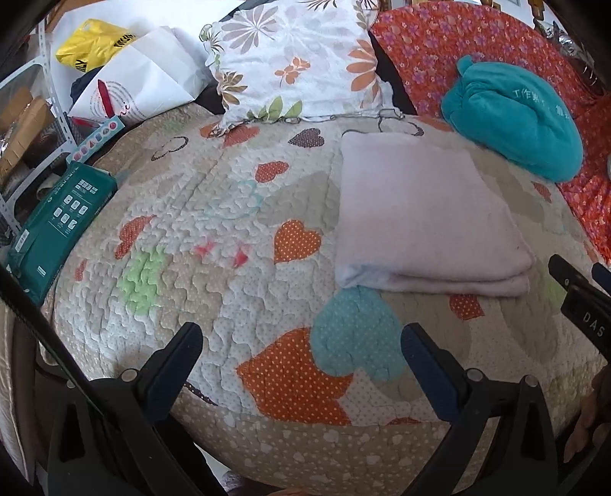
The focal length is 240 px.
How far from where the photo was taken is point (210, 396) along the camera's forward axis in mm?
172

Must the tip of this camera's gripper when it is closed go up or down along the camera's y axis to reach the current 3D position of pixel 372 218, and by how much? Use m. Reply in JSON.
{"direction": "up", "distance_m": 0.069}

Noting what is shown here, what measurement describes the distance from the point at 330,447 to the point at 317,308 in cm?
12.5

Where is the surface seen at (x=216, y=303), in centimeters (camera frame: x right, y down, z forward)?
(-8.4, 4.7, 21.7)

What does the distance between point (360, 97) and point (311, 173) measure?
0.864 ft

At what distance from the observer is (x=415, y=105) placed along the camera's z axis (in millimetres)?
476

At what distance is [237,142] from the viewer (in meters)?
0.44

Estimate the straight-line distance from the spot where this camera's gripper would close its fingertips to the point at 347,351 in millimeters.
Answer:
73

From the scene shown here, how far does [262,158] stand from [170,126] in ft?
1.46

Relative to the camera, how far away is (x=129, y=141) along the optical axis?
479mm

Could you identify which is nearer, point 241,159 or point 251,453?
point 251,453

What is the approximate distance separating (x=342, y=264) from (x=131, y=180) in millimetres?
505

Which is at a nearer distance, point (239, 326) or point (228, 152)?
point (239, 326)

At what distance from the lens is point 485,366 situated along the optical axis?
5.52 inches

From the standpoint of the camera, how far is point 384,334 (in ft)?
0.59

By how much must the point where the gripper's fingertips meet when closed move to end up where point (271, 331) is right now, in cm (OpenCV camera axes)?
(-2.7, 3.1, 6.6)

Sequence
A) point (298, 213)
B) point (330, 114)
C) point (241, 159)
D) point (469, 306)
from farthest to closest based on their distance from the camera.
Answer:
point (330, 114), point (241, 159), point (298, 213), point (469, 306)

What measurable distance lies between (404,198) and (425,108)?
0.48 m

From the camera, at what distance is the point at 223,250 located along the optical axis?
261 millimetres

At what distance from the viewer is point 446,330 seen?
0.553 feet

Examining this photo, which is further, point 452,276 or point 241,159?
point 241,159

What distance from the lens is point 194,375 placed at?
0.18 metres

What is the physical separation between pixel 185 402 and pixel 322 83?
0.58m

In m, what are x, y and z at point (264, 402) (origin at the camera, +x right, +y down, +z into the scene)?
(-0.032, 0.121, 0.165)

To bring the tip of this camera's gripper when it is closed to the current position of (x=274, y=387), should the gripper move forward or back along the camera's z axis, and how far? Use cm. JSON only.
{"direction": "forward", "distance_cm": 4.0}

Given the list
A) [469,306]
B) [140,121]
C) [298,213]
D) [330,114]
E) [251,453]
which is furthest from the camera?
[140,121]

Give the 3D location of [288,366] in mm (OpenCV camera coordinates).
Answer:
(-11, 91, 177)
